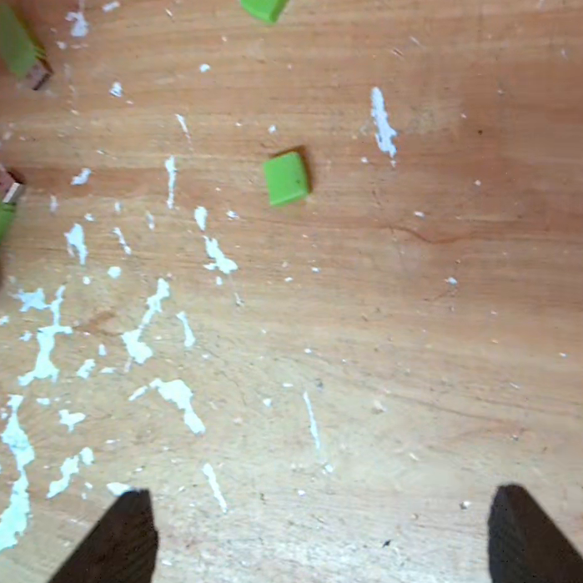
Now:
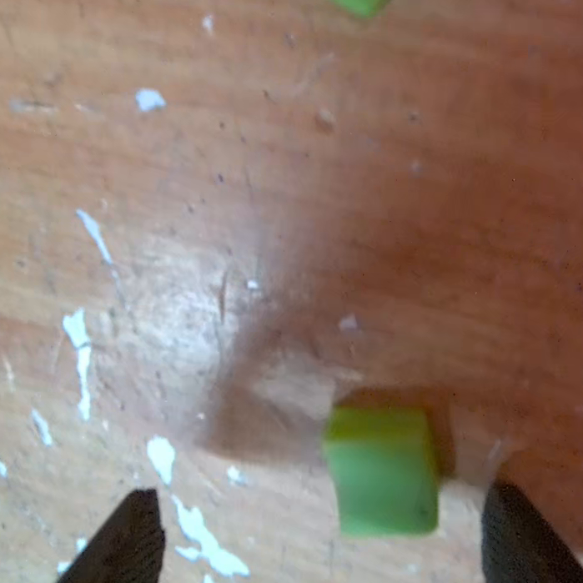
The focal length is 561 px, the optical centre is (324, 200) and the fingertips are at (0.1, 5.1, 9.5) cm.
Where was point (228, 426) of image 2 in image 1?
[228, 190]
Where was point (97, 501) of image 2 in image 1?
[169, 252]
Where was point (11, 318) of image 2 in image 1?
[144, 168]
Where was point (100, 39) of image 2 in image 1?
[189, 52]
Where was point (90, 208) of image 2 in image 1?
[180, 112]
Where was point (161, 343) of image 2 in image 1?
[203, 161]
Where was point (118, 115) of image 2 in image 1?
[193, 75]
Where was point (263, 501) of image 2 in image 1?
[242, 224]
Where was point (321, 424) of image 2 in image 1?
[263, 175]
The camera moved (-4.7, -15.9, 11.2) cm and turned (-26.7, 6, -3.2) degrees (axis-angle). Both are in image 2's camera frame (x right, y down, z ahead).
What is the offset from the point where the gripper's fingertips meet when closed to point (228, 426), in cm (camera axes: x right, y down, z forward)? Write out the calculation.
Same point in image 1: (228, 190)
Lens distortion: small
With the camera's turn undone = (228, 190) rotated by (26.7, -6, 3.2) degrees = (157, -108)
Disparity in y = -108 - 426 = -534 px
Pixels from centre = -108 - 200 = -308 px
Depth = (focal length * move down - pixels from centre * move ahead) / disparity = (561 * (-15.9) - (-308) * 11.2) / (-534) = (-8919.9 - (-3449.6)) / (-534) = -5470.3 / (-534) = 10.2 cm
Right of the camera ~ -1.8 cm
Down from the camera ~ 3.8 cm
From the fingertips = (right, down, depth) - fingertips = (-1.8, 3.8, 10.2) - (0.1, 5.1, 9.5) = (-1.9, -1.3, 0.7) cm
Between the fingers? maybe
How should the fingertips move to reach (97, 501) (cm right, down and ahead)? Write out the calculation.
Same point in image 1: (169, 252)
Lens distortion: small
With the camera's turn undone = (169, 252) rotated by (26.7, -6, 3.2) degrees = (93, -35)
Disparity in y = -35 - 501 = -536 px
Pixels from centre = -35 - 200 = -235 px
Depth = (focal length * move down - pixels from centre * move ahead) / disparity = (561 * (-15.9) - (-235) * 11.2) / (-536) = (-8919.9 - (-2632)) / (-536) = -6287.9 / (-536) = 11.7 cm
Right of the camera ~ -4.7 cm
Down from the camera ~ 5.9 cm
From the fingertips = (right, down, depth) - fingertips = (-4.7, 5.9, 11.7) - (0.1, 5.1, 9.5) = (-4.8, 0.8, 2.2) cm
Between the fingers? no
